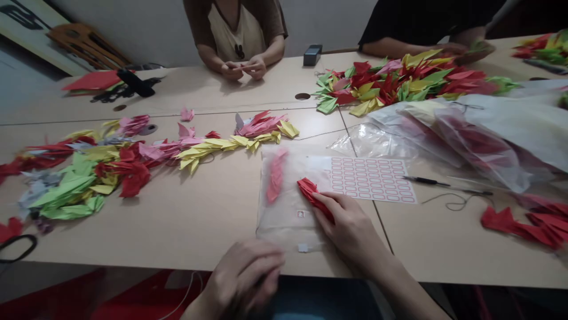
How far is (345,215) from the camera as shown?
0.643 ft

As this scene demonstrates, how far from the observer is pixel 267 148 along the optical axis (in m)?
0.340

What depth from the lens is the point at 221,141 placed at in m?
0.367

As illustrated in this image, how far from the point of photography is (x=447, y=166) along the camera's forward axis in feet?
0.952

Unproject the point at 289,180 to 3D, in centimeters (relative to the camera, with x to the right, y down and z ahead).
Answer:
(2.1, 5.6, 29.5)

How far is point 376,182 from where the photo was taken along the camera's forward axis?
0.941ft

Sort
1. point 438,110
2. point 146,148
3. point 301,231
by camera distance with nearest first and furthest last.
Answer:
1. point 301,231
2. point 438,110
3. point 146,148

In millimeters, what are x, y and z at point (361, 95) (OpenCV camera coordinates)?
(248, -260, 423)

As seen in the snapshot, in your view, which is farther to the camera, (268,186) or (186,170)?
(186,170)

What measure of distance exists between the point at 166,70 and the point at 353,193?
1.083 m

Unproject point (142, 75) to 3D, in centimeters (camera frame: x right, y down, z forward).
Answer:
(-65.2, -53.2, 66.2)

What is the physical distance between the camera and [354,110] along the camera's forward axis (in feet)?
1.347

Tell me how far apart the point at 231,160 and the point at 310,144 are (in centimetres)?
20.7

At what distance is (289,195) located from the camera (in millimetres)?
280

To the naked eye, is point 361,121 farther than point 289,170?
Yes

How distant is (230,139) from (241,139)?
0.116 ft

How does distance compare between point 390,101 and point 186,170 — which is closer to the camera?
point 186,170

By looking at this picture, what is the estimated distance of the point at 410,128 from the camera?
1.084 feet

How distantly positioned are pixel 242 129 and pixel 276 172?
0.649ft

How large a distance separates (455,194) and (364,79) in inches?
18.19

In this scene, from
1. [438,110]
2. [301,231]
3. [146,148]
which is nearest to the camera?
[301,231]

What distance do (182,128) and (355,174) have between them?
48.5 centimetres

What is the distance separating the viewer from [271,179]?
28.8cm
